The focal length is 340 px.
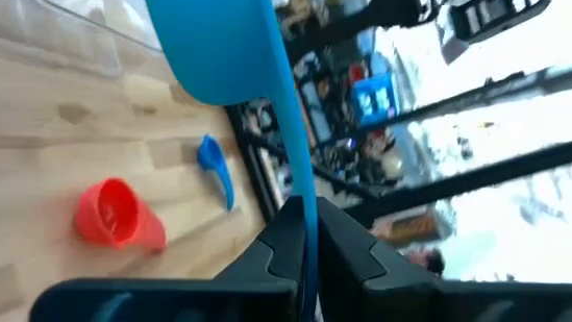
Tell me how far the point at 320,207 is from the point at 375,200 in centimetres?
58.7

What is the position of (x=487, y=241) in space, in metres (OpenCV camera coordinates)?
(2.237, 0.893, 3.791)

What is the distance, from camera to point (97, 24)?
398 millimetres

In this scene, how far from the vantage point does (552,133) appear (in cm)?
313.9

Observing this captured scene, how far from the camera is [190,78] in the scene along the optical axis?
107 mm

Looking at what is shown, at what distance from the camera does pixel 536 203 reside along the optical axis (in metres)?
3.752

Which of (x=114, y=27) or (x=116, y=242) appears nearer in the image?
(x=116, y=242)

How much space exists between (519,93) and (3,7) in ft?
10.681

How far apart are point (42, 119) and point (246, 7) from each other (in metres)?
0.283

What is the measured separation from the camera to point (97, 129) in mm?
347

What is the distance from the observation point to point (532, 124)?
10.666 feet

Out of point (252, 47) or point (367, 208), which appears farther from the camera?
point (367, 208)

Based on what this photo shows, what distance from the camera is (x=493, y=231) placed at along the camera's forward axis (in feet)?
12.483

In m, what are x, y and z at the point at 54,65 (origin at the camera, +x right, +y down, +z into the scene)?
(-0.226, -0.093, 0.319)

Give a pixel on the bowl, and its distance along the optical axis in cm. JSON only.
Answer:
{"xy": [204, 26], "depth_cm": 9.6}

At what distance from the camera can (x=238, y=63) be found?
4.05 inches

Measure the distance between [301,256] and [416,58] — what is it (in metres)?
3.850

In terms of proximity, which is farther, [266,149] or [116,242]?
[266,149]
